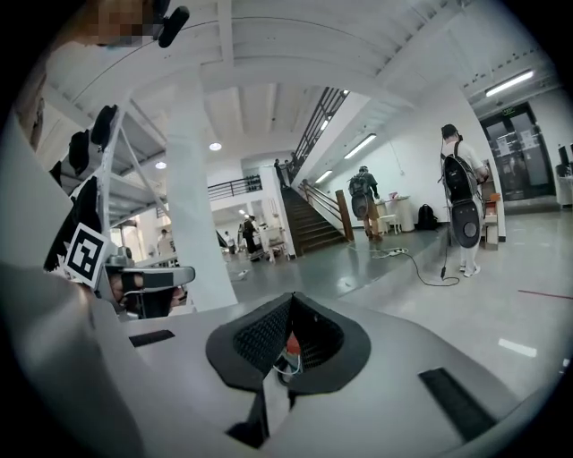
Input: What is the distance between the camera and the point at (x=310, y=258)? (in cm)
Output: 250.6
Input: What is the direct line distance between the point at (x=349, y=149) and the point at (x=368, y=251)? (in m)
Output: 3.177
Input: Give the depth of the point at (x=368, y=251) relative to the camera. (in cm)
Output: 200.8
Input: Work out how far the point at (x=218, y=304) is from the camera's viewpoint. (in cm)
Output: 74.6
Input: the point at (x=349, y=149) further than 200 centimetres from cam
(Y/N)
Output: Y
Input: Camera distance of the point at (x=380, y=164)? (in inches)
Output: 117.3
